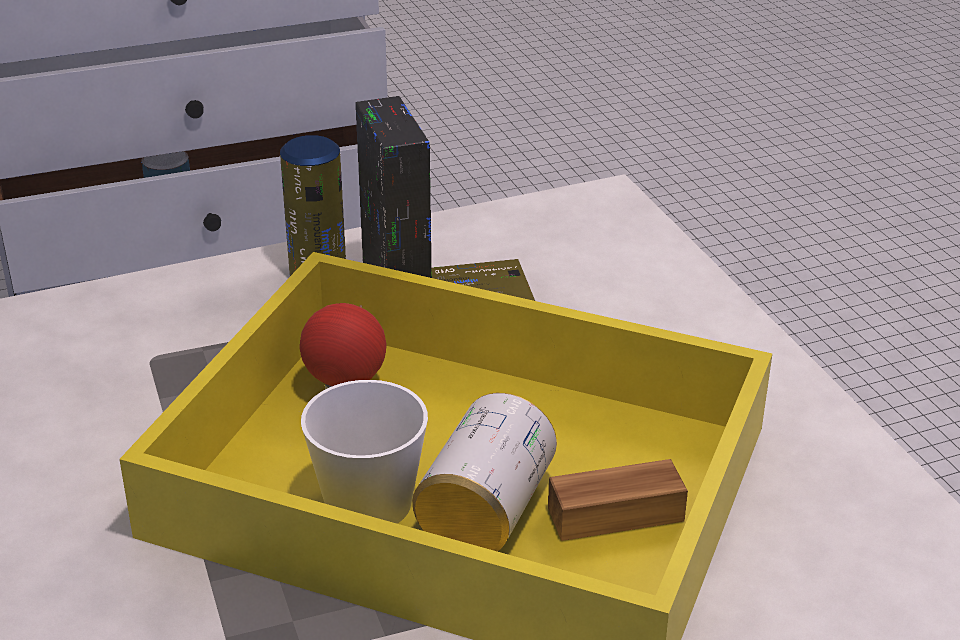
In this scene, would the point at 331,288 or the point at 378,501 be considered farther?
the point at 331,288

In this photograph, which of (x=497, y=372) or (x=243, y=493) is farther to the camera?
(x=497, y=372)

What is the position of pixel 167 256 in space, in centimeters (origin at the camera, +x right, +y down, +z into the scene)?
(-48.5, -9.9, 228.4)

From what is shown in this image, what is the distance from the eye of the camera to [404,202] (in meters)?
1.222

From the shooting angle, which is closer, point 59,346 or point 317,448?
point 317,448

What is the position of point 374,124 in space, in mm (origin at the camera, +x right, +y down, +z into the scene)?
(-88, -162, 1221)

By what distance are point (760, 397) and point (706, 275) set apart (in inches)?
10.47

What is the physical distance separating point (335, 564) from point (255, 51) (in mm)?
1348

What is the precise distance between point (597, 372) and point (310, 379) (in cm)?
24.1

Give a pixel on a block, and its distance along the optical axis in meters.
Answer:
[616, 499], 1.065 meters

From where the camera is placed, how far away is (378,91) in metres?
2.315

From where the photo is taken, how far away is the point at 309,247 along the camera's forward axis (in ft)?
4.362

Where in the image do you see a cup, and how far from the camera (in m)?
[366,431], 1.115 m

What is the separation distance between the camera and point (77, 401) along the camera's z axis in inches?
47.83

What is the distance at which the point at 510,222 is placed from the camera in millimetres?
1459

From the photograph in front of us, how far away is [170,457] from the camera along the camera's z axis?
1.082 metres

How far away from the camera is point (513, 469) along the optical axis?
104.5cm

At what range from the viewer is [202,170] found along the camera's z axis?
7.321 ft

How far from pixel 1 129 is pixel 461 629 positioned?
1.417 meters
